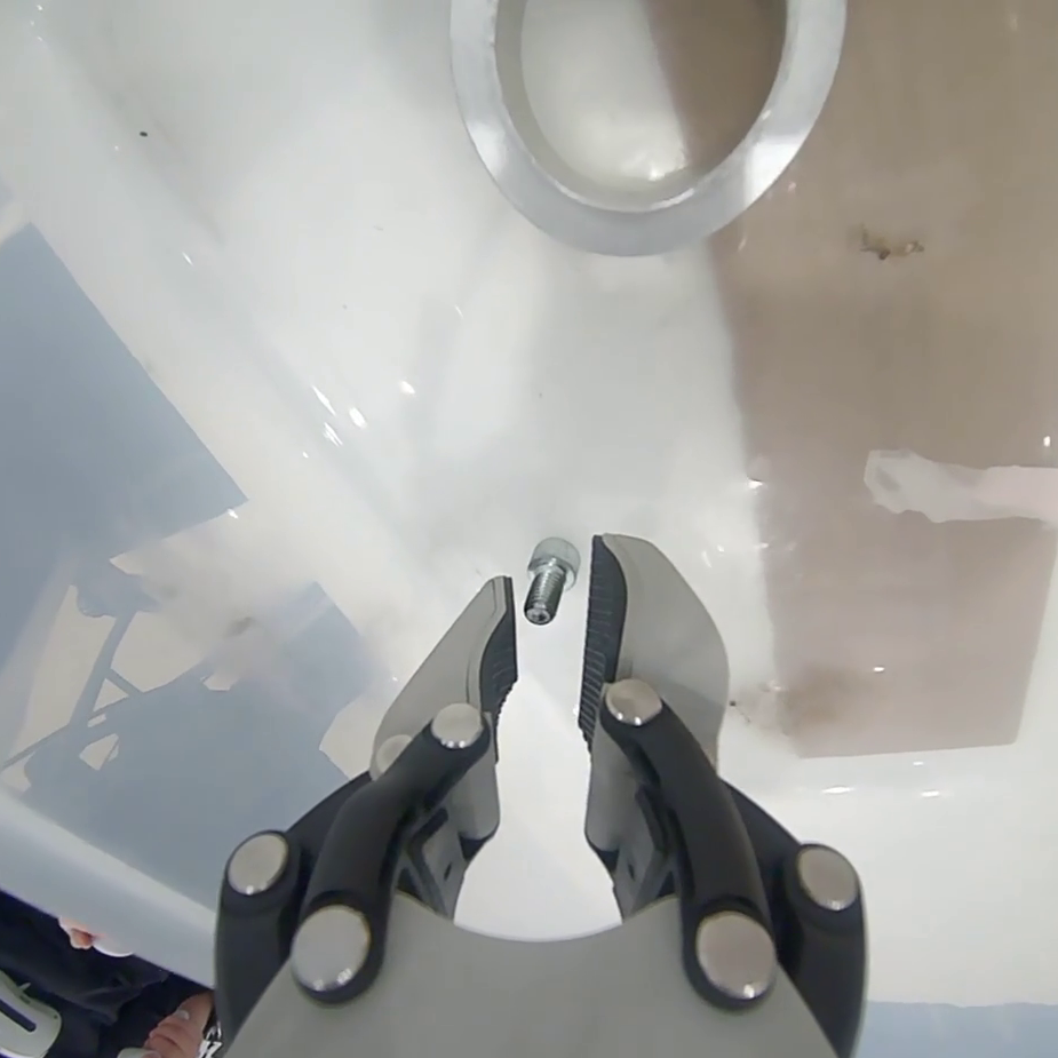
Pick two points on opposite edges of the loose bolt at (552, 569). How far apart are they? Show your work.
Actual size ≈ 2.4 cm
Endpoints: (534, 625), (563, 539)
Size in pixels = √((563 − 534)² + (625 − 539)²) = 91 px
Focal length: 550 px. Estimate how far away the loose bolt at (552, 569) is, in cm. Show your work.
Distance = focal length × actual size / size in pixels = 550 × 2.4 / 91 = 14.5 cm
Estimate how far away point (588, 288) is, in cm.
10.1
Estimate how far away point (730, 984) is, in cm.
5.4
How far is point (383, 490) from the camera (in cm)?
13.7
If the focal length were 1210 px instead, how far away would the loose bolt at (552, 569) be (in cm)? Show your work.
Distance = focal length × actual size / size in pixels = 1210 × 2.4 / 91 = 31.9 cm
